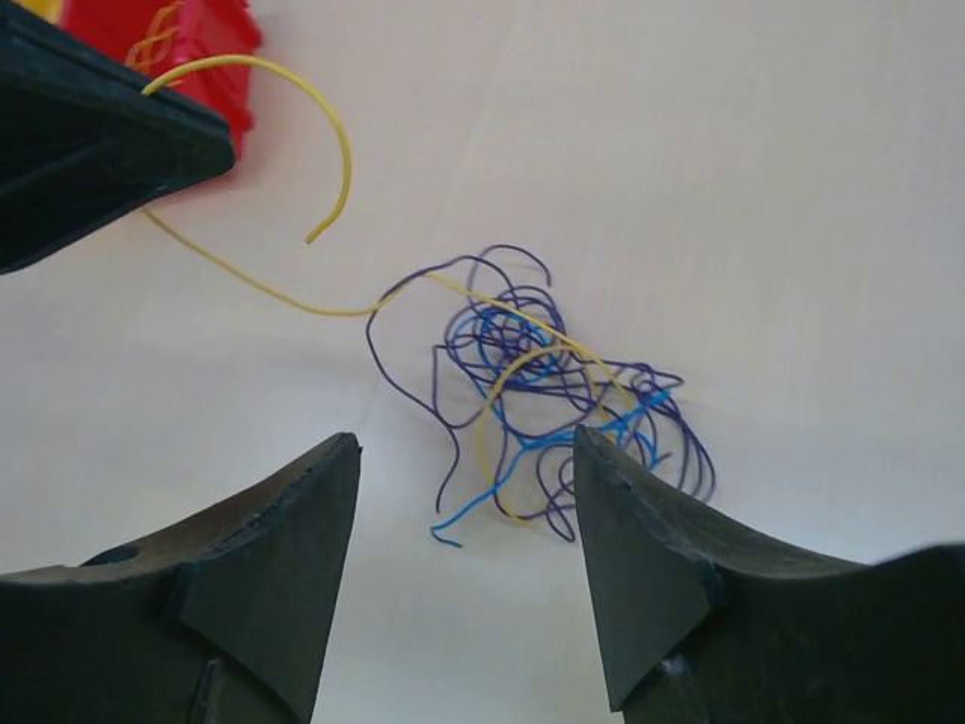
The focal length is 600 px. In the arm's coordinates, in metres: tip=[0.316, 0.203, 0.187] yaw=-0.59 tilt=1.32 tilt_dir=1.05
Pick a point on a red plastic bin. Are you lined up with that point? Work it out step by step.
Red plastic bin: at (189, 21)
Going straight down, the gripper lands at: (558, 538)
Error right in the picture ≈ -0.214 m
Error up in the picture ≈ 0.329 m
Picture right, in the arm's axes = (cos(yaw), sin(yaw)) = (cos(-0.59), sin(-0.59)) = (0.831, -0.556)
Picture up, in the arm's axes = (-sin(yaw), cos(yaw)) = (0.556, 0.831)
Move = error right × picture right + error up × picture up = -0.214 × (0.831, -0.556) + 0.329 × (0.556, 0.831) = (0.005, 0.392) m
Target = tip + move = (0.316, 0.203) + (0.005, 0.392) = (0.321, 0.595) m
Length of the move = √(0.005² + 0.392²) = 0.392 m
Lined up (within 0.02 m)? 0.392 ≥ 0.02, so no
